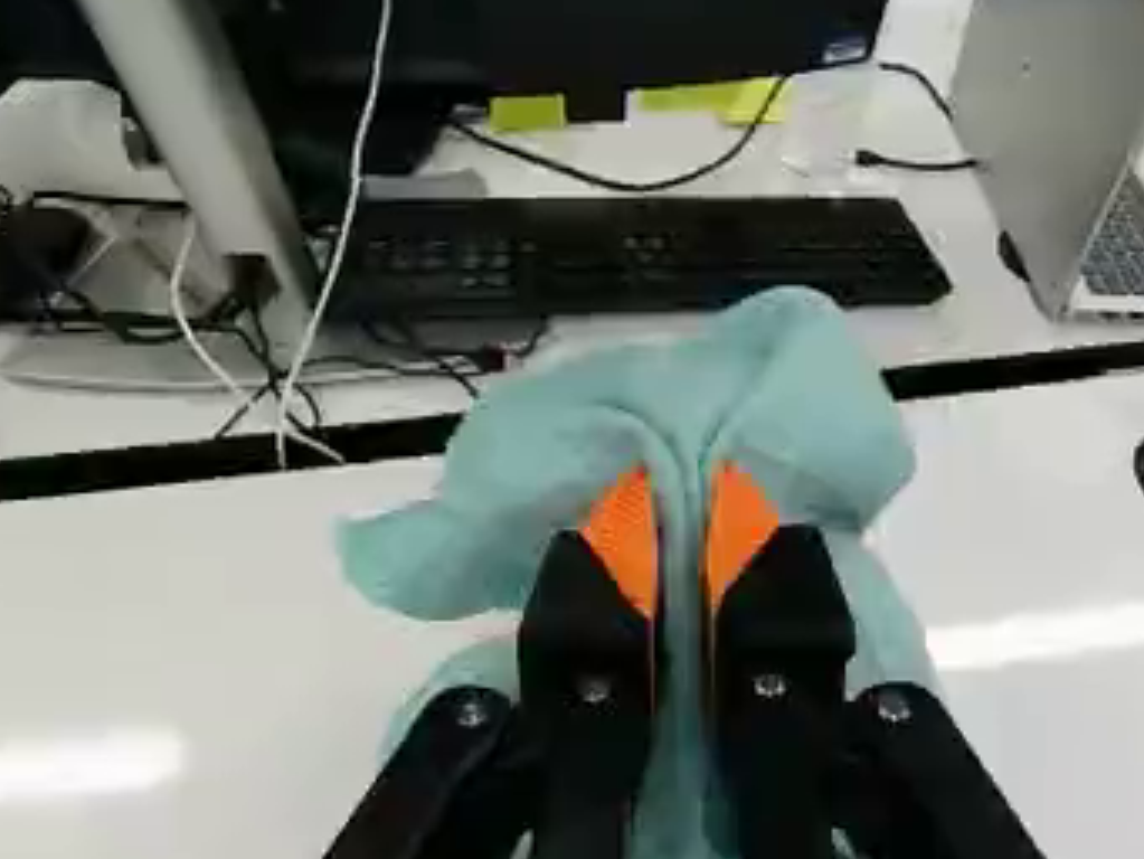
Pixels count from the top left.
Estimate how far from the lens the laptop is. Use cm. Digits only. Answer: 57.3
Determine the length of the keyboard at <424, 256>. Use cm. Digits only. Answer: 41.5
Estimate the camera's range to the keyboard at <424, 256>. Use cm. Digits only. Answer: 54.8
